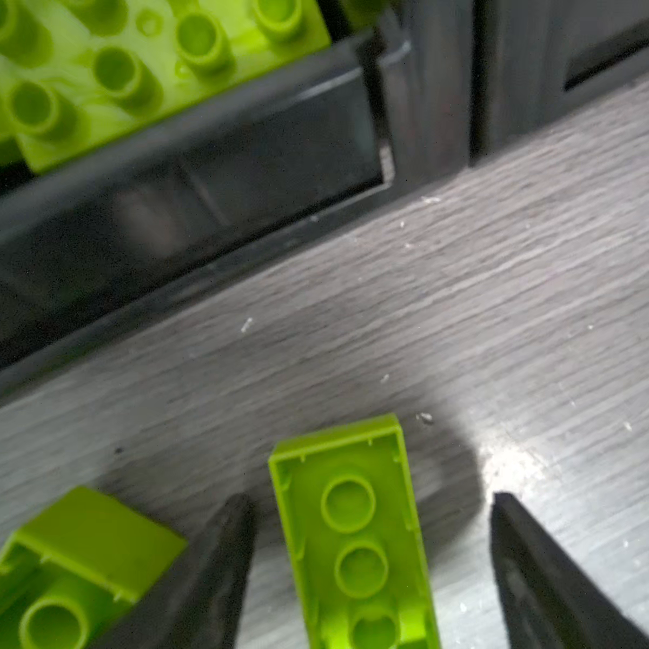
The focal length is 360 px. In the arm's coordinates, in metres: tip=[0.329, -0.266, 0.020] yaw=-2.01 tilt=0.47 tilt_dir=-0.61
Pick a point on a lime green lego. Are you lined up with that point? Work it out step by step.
Lime green lego: pixel (353, 528)
Going straight down, the gripper lands at: (365, 517)
Gap right in the picture ≈ -0.003 m
Gap up in the picture ≈ 0.005 m (measured in the arm's xy plane; from this camera angle, the point appears below the landing spot)
Picture right, in the arm's axes = (cos(yaw), sin(yaw)) = (cos(-2.01), sin(-2.01)) = (-0.425, -0.905)
Picture up, in the arm's axes = (-sin(yaw), cos(yaw)) = (0.905, -0.425)
Move = gap right × picture right + gap up × picture up = -0.003 × (-0.425, -0.905) + 0.005 × (0.905, -0.425) = (0.006, 0.001) m
New position = tip + move = (0.329, -0.266) + (0.006, 0.001) = (0.335, -0.265) m
Distance to move = √(0.006² + 0.001²) = 0.006 m
Lined up (within 0.02 m)? 0.006 < 0.02, so yes
